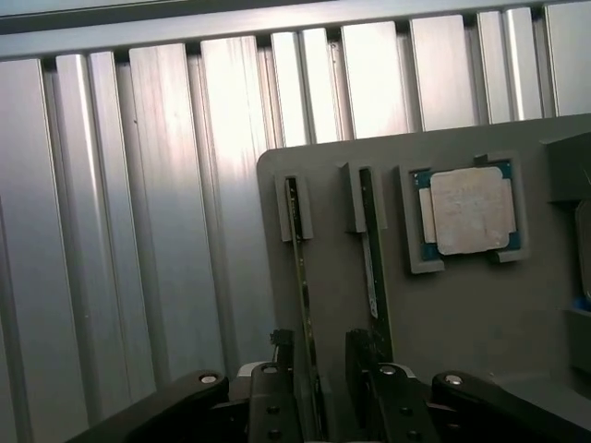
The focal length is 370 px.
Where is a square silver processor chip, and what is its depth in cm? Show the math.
Position in the image: (473, 202)
Edge pixels: (468, 168), (477, 251)
Span in pixels = √((477 - 468)² + (251 - 168)²) = 83 px
True span ≈ 4.3 cm
Distance from the camera = focal length × true span / span in pixels = 370 × 4.3 / 83 = 19.2 cm
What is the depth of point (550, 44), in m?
0.210
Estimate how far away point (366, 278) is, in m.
0.198
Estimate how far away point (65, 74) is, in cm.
20.2
